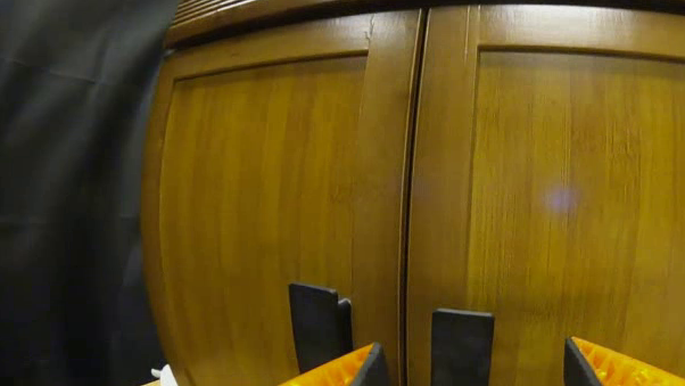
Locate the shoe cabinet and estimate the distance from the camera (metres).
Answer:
[490,214], 0.180 metres

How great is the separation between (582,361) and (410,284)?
0.11 m

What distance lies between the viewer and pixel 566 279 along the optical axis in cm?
16.0

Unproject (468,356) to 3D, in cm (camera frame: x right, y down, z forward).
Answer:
(6.0, 10.1, 16.9)

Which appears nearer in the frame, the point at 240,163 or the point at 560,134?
the point at 560,134

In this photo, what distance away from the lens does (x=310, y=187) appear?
238mm

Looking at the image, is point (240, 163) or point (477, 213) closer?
point (477, 213)

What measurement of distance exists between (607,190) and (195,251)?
314 mm

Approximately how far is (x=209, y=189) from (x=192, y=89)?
0.11 metres

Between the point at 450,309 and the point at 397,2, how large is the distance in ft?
0.71

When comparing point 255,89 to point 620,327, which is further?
point 255,89

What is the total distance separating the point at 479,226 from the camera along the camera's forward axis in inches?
7.21

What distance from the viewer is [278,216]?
252 millimetres

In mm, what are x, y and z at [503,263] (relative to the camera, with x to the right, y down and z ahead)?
(83, 44, 177)

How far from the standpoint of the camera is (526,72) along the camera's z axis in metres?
0.17

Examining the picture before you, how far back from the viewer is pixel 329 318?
20.7cm

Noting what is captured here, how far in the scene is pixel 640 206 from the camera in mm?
139

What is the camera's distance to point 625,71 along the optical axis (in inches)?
5.49
